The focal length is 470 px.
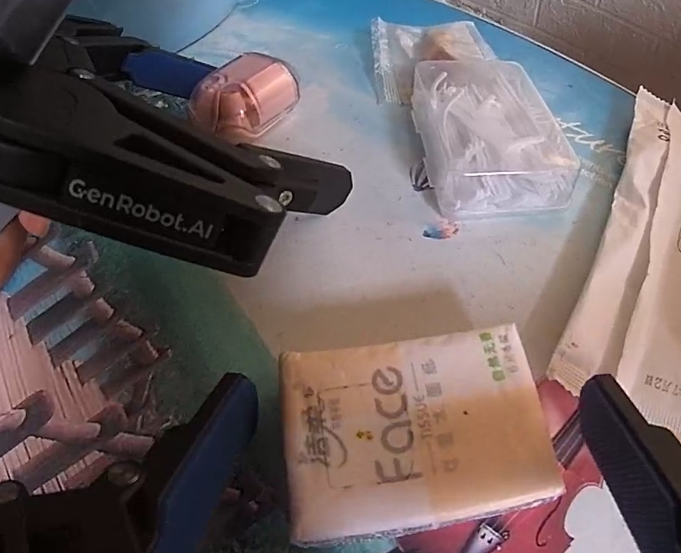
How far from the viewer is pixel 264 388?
0.440ft

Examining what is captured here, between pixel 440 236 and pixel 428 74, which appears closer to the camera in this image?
pixel 440 236

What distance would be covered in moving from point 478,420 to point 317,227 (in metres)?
0.09

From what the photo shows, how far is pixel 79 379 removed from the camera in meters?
0.14

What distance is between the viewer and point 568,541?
0.10 m

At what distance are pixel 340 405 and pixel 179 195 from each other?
0.06m

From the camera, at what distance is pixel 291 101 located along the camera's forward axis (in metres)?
0.20

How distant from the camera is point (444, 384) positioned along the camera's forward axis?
107mm

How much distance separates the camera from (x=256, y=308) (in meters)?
0.15

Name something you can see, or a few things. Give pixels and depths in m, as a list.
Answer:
- tissue pack (416,459): 0.097 m

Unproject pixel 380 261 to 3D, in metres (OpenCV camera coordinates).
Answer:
(0.013, -0.005, 0.158)

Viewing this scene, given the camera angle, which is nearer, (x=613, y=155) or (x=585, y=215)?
(x=585, y=215)

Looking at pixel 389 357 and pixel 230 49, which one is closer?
pixel 389 357

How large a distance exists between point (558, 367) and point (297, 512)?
0.265 ft

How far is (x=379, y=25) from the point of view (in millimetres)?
231

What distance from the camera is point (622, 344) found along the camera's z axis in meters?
0.12

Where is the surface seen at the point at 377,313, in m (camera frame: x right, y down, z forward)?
(0.012, 0.012, 0.146)

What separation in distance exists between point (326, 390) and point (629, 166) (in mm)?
151
